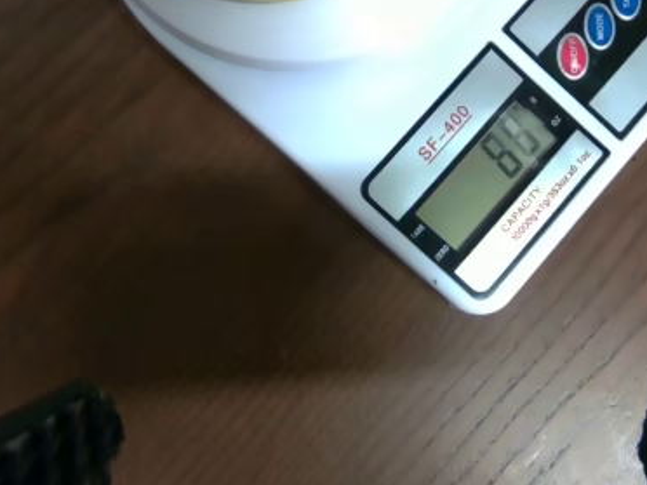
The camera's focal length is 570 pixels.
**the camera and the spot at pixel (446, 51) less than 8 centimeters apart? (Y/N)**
N

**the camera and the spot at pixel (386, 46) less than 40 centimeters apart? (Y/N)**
Y

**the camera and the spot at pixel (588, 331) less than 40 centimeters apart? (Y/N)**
Y

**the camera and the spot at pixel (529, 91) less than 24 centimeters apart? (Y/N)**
Y

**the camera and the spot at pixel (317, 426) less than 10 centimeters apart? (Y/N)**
N

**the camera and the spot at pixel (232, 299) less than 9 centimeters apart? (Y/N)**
N

